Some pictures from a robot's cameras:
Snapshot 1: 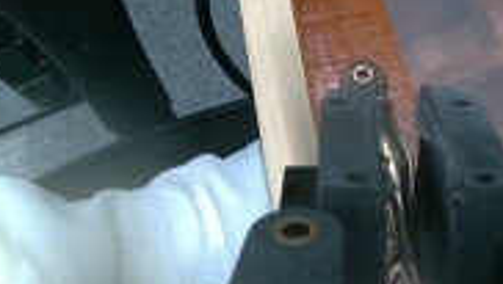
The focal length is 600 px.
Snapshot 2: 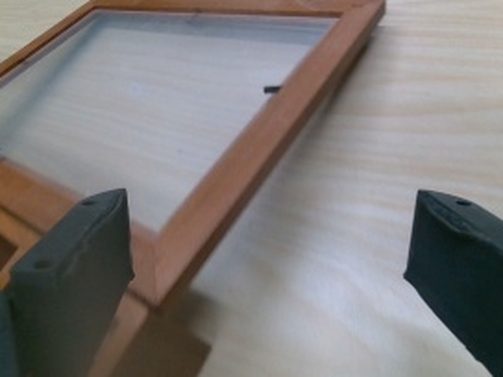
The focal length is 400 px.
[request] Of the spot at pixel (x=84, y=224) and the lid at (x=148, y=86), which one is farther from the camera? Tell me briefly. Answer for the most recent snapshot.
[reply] Farther: the lid at (x=148, y=86)
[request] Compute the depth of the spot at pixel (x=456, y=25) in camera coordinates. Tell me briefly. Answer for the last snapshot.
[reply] Estimated at 21.1 cm.
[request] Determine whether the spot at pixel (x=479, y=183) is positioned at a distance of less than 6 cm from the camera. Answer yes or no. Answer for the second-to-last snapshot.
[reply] No
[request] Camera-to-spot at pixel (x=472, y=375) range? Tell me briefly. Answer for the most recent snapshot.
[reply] About 13.1 cm from the camera.
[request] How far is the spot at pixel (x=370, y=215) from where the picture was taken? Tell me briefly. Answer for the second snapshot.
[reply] Looks like 17.0 cm.
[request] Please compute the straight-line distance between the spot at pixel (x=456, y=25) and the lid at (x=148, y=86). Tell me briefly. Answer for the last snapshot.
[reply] Just about 18.7 cm.
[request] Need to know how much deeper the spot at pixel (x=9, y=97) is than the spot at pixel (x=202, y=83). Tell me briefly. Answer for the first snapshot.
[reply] About 22.4 cm.
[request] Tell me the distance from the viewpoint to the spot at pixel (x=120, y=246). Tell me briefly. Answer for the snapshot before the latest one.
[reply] Looks like 34.8 cm.
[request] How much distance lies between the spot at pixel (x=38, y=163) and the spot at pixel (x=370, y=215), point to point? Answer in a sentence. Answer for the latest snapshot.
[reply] They're about 22.0 cm apart.
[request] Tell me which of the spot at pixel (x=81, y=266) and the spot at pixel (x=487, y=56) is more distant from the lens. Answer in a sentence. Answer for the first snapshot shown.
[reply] That's the spot at pixel (x=81, y=266).
